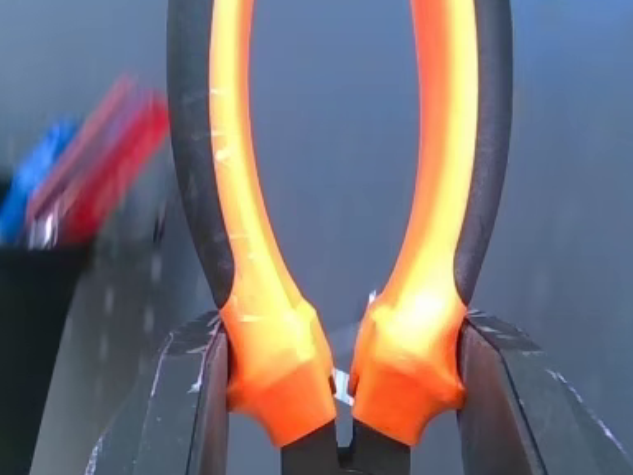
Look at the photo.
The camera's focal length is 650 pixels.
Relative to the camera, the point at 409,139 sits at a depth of 8.5 inches.
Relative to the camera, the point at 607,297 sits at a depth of 7.6 inches.
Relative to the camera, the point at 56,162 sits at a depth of 9.5 inches.
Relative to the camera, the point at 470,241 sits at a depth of 4.2 inches.
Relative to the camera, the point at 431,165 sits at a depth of 4.3 inches.
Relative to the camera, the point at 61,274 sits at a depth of 8.4 inches.
